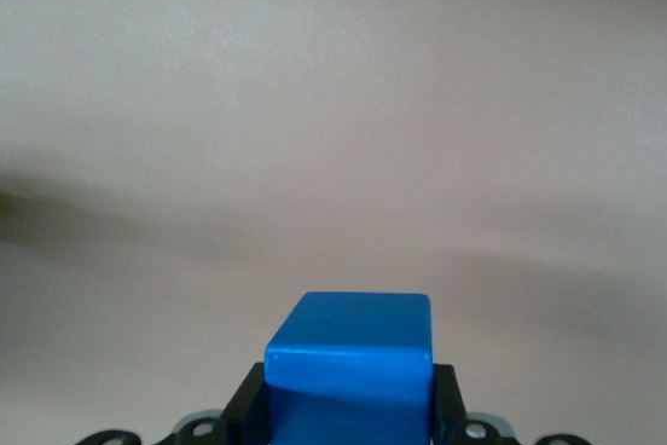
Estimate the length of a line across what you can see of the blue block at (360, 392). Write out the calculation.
Real span ≈ 4.7 cm
Edge pixels: (269, 390), (430, 394)
Span in the image = √((430 − 269)² + (394 − 390)²) = 161 px
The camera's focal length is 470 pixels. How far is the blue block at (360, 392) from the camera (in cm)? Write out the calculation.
Distance = focal length × real span ÷ span in the image = 470 × 4.7 ÷ 161 = 13.7 cm
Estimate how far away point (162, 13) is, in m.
0.416
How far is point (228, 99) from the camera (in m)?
0.429
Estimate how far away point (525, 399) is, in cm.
47.6
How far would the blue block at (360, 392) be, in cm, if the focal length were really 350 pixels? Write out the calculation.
Distance = focal length × real span ÷ span in the image = 350 × 4.7 ÷ 161 = 10.2 cm
